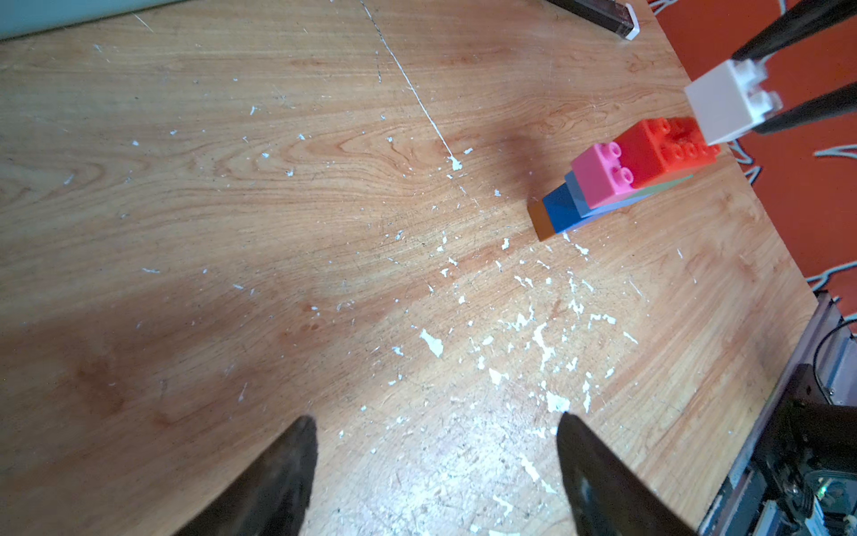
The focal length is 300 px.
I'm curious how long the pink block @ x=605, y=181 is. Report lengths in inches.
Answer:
1.4
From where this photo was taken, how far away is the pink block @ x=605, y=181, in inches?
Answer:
7.1
